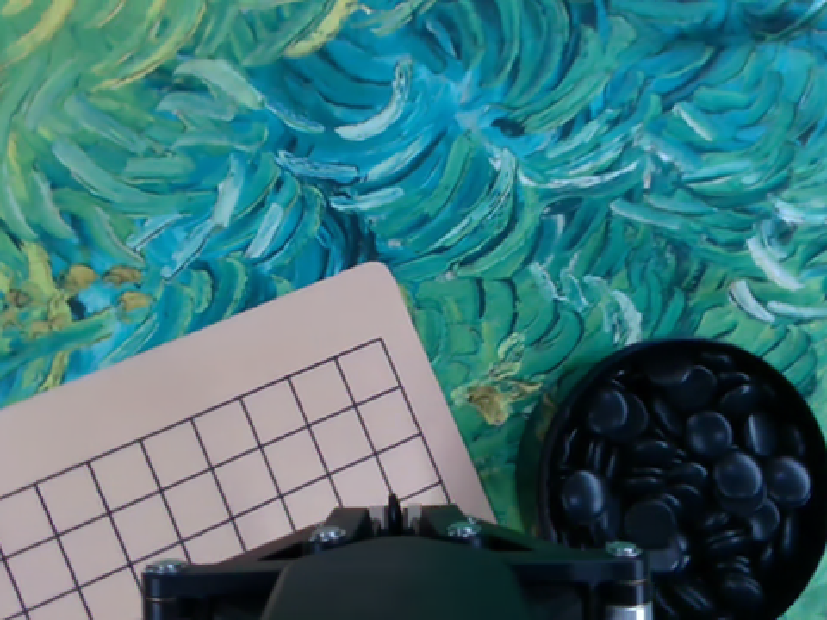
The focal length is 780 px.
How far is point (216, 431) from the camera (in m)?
0.344
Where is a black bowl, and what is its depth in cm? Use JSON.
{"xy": [722, 541], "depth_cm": 33.4}
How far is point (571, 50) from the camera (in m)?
0.381
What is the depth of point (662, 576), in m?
0.334
